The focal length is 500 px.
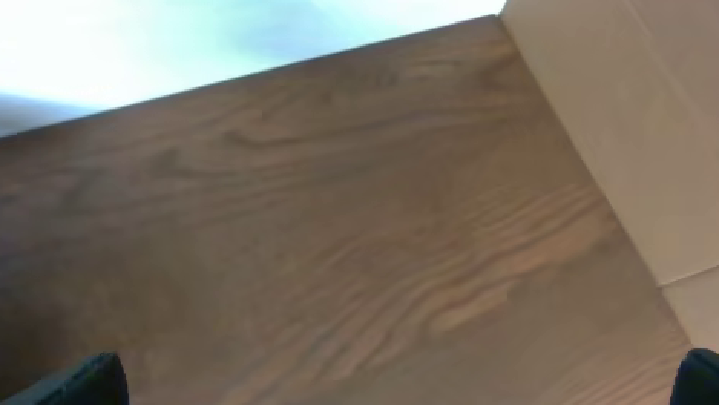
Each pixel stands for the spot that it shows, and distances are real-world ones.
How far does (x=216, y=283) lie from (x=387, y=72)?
1.039 feet

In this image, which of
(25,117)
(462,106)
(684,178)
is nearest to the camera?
(684,178)

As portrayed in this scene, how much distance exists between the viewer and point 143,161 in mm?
540

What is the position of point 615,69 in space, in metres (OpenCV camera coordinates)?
(0.271, -0.141, 0.504)

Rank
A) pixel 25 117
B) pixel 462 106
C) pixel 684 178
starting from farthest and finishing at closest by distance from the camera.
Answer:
1. pixel 462 106
2. pixel 25 117
3. pixel 684 178

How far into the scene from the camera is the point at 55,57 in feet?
1.53

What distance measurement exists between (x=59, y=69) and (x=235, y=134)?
6.59 inches

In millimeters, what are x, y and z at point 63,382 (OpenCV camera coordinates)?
(-47, 29, 84)

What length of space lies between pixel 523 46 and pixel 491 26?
0.06 meters

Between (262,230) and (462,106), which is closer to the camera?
(262,230)

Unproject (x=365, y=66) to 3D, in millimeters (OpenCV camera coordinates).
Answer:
(9, -166, 614)

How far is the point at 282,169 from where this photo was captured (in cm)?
55.3

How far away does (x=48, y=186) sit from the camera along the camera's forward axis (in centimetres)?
52.0

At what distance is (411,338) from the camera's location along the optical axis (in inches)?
19.63

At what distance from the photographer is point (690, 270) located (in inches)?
19.56

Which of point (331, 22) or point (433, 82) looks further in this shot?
point (433, 82)

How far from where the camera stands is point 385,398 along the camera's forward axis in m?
0.47

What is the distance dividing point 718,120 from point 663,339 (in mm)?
254

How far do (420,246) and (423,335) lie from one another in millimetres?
95

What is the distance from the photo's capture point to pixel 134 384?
460mm

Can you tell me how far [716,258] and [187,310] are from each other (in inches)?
20.53

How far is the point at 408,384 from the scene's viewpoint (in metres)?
0.48
